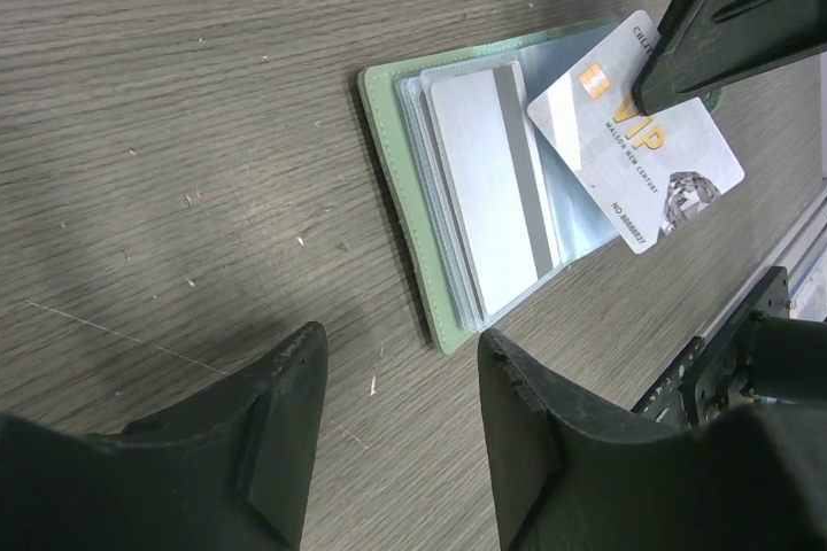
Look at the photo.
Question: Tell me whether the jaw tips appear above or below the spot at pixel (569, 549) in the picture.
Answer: above

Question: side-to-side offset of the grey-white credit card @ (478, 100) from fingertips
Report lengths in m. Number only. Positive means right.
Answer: 0.028

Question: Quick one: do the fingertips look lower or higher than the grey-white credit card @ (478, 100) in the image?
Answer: lower

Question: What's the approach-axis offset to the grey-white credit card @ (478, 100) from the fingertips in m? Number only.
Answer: 0.082

